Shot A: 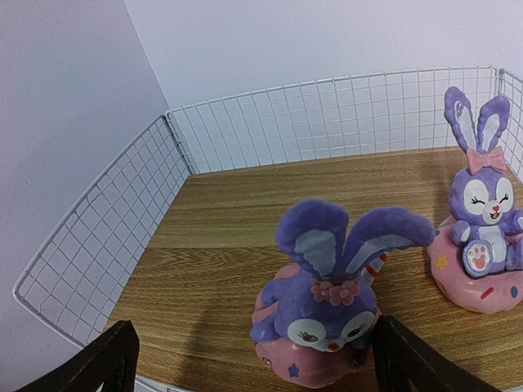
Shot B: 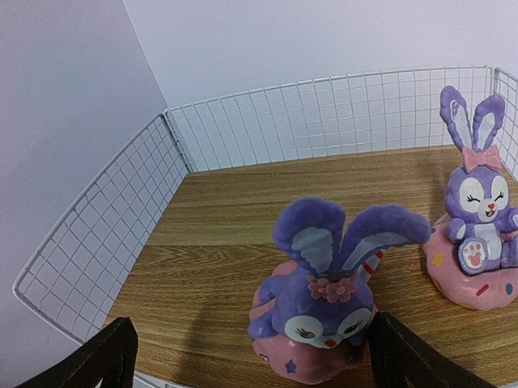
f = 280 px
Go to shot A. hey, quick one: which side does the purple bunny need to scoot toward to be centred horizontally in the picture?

Left.

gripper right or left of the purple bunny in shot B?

Left.

